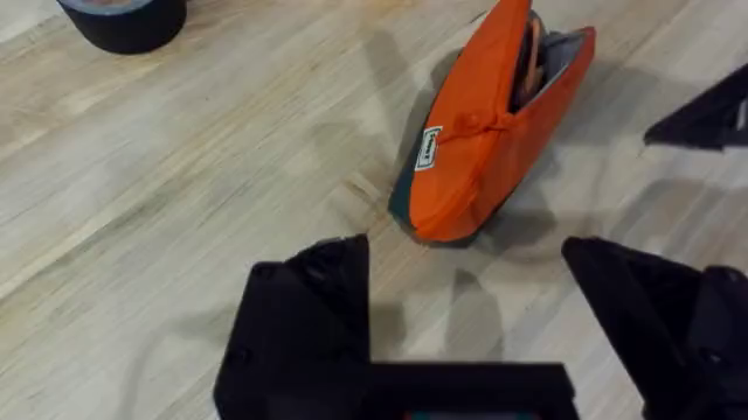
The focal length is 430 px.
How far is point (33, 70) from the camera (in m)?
0.351
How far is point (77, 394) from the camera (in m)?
0.293
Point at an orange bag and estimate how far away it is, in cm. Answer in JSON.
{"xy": [491, 128], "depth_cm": 28.7}
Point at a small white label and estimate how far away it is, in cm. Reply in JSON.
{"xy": [431, 148], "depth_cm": 33.3}
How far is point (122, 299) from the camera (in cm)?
31.3
